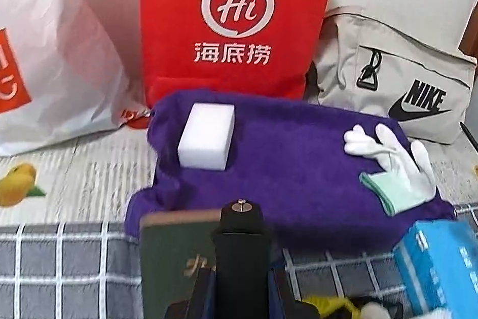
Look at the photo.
If you pull the white plastic bag at pixel (27, 71) toward the centre of the photo, on which side of it are you, right or left?
right
Were the white plastic bag at pixel (27, 71) exchanged with an item placed at the very middle of the picture, in which direction, left or right, would the white plastic bag at pixel (27, 71) be carried?
right
